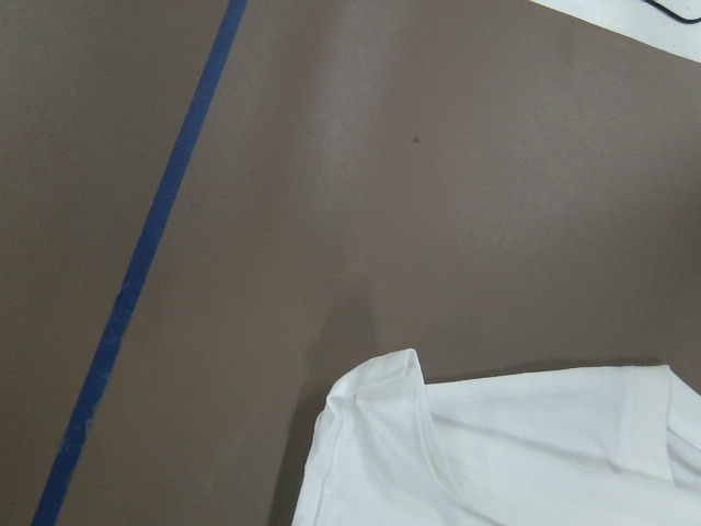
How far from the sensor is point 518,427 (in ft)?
0.881

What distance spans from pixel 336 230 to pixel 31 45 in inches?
7.48

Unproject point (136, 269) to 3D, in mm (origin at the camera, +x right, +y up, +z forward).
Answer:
(-108, -1, 256)

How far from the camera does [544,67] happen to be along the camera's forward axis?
316mm

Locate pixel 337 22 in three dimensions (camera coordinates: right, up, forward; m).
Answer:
(-0.008, 0.143, 0.300)

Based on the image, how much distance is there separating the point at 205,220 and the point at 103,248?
5.1 cm

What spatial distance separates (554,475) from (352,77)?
24.5cm

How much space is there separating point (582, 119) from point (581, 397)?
166mm

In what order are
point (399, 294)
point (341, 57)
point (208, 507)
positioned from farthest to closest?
point (341, 57) > point (399, 294) > point (208, 507)

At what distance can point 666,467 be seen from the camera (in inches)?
10.92

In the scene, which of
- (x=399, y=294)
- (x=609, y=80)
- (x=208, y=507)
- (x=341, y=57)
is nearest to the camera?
(x=208, y=507)

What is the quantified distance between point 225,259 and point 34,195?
0.327ft

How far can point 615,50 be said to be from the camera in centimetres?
32.7

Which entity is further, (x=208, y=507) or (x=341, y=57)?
(x=341, y=57)

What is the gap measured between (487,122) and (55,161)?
0.239 meters

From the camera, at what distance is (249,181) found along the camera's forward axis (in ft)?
0.898

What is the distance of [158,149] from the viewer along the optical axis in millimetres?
269

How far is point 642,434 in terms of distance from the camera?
279 mm

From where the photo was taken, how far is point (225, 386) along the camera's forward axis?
0.824 ft

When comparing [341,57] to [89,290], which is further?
[341,57]

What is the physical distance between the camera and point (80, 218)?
25.7cm

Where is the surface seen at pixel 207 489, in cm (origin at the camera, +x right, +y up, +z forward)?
(-6.8, -10.6, 24.1)

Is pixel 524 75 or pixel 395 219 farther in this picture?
pixel 524 75
